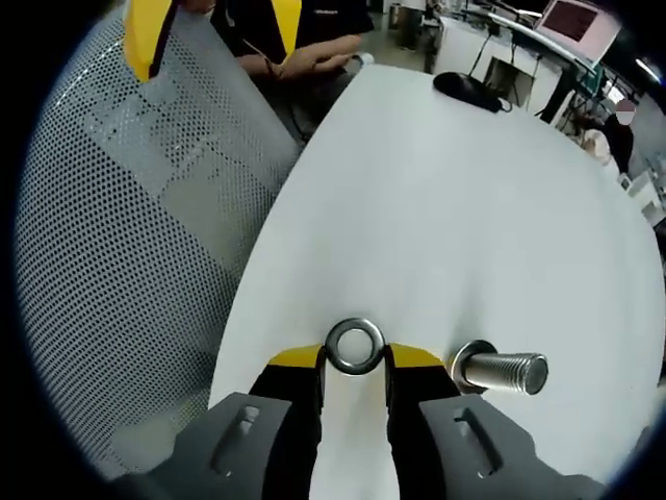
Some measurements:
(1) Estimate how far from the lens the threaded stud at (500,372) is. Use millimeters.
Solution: 70 mm
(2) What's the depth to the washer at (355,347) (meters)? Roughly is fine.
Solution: 0.13 m
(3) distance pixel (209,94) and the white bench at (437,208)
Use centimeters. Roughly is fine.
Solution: 20 cm
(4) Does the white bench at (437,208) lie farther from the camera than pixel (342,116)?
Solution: no
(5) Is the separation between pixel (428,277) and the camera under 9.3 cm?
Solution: no
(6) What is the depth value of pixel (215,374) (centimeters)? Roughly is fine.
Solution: 12 cm
